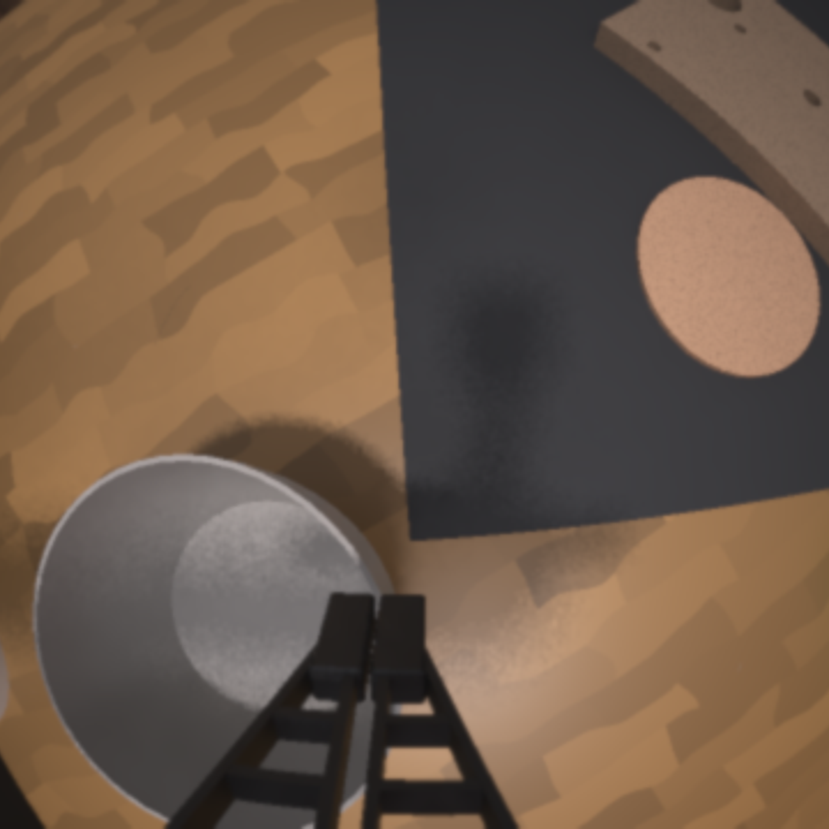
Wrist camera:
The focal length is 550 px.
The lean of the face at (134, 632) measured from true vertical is 13°.
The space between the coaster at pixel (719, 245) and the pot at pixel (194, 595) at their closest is 0.157 meters.
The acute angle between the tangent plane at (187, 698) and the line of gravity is 16°.
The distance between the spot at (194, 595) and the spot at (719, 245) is 0.293 meters.
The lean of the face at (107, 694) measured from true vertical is 6°.
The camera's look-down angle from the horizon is 81°.
